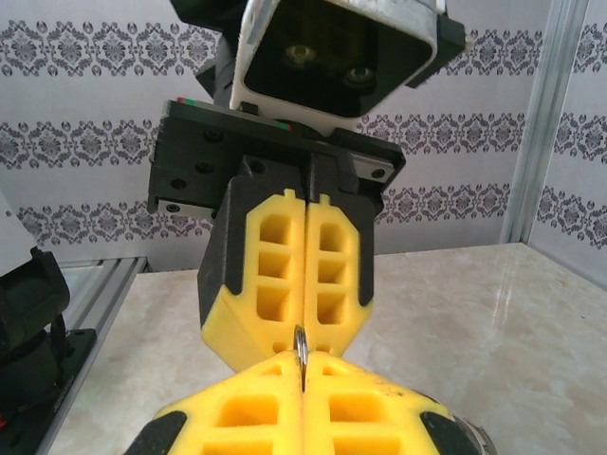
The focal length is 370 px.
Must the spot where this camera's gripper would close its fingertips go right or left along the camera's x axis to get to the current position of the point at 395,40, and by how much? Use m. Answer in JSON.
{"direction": "right", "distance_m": 0.023}

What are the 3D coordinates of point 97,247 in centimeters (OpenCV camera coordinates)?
(-35.9, 2.8, 64.4)

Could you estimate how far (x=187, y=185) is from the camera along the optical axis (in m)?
0.145

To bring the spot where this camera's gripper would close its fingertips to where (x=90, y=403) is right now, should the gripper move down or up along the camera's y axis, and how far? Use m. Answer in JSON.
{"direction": "down", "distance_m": 0.134}

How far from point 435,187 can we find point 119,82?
56.9cm

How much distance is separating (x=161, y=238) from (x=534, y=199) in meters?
0.711

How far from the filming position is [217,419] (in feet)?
0.210

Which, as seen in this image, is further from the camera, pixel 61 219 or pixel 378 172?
pixel 61 219

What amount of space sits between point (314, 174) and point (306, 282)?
1.53 inches

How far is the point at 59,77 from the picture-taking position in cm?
54.0

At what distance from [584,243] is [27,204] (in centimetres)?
93.0

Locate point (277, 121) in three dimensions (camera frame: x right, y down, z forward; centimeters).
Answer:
(-1.0, -4.1, 13.9)

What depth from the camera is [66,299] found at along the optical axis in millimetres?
353

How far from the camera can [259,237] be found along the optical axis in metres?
0.115

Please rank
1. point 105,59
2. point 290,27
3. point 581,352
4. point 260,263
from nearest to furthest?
point 290,27 < point 260,263 < point 581,352 < point 105,59

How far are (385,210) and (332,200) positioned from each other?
0.601 metres

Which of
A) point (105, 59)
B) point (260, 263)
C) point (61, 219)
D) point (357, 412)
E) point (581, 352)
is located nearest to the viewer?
point (357, 412)

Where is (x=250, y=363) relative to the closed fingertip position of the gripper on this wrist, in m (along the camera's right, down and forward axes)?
(-0.017, 0.004, 0.019)

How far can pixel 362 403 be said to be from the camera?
0.071 meters

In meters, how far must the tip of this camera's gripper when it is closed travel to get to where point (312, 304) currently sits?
0.026

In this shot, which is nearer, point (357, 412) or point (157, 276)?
point (357, 412)

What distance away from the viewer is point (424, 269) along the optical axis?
2.034 ft

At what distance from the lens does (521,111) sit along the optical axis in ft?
2.241

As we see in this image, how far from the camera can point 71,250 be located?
638 mm

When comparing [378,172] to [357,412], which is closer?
[357,412]

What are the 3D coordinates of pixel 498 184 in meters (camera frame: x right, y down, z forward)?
(0.385, -0.093, 0.733)

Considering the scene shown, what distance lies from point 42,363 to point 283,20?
0.390m
